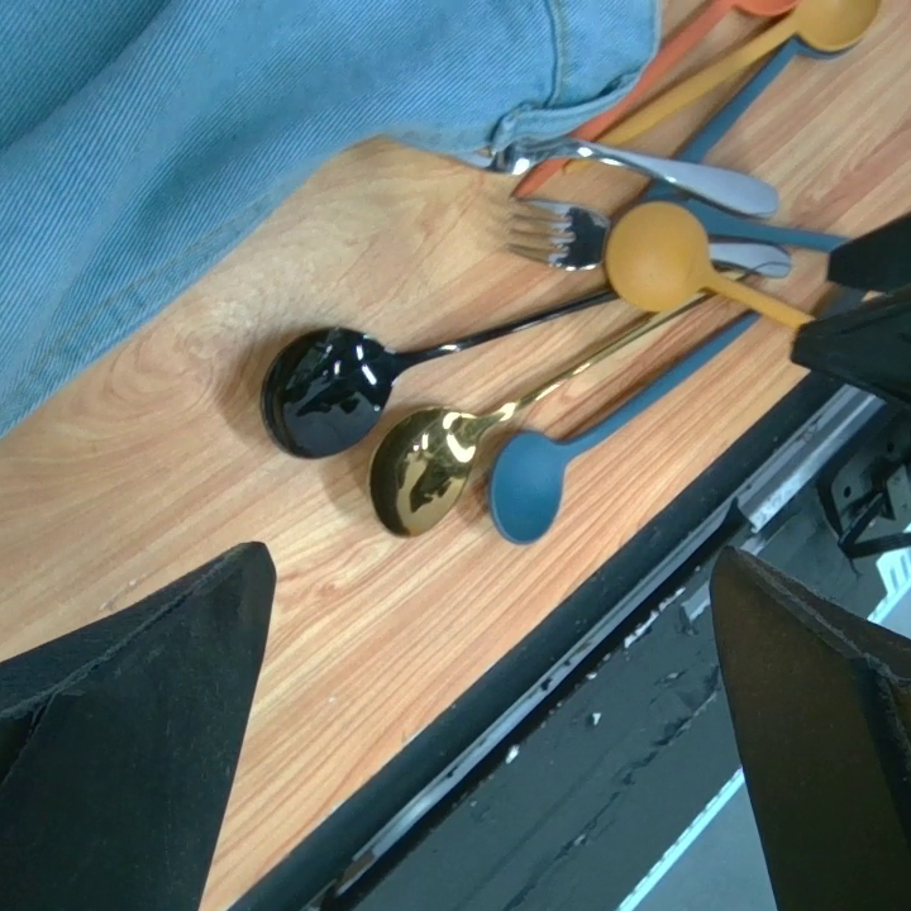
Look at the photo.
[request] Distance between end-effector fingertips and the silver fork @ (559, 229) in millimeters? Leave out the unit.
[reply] 190
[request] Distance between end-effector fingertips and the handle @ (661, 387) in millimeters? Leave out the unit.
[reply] 218
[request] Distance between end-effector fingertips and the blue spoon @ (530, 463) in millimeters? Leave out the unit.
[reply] 165
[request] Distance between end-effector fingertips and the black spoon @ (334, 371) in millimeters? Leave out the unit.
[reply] 120
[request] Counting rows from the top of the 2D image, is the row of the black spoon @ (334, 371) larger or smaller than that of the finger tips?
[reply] smaller
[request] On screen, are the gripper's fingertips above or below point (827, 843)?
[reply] above
